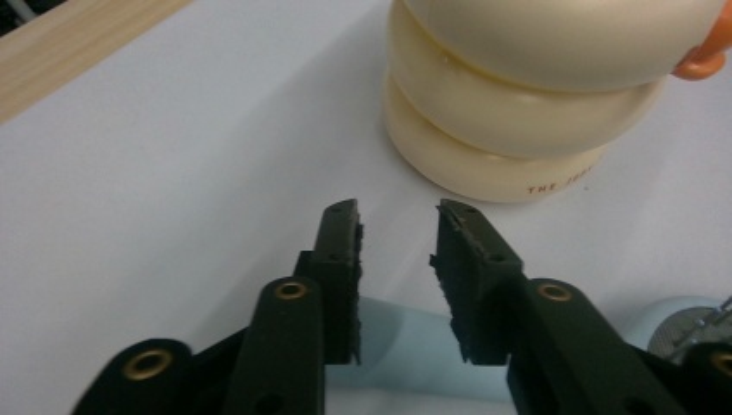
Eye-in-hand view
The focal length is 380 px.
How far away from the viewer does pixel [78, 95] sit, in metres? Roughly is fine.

0.19m.

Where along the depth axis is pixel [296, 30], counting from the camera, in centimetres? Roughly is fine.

22cm.

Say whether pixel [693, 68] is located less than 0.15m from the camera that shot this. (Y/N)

Y.

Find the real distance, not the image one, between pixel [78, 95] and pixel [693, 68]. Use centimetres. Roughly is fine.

25cm.

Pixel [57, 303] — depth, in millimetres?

143mm.

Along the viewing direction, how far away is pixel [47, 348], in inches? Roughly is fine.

5in.

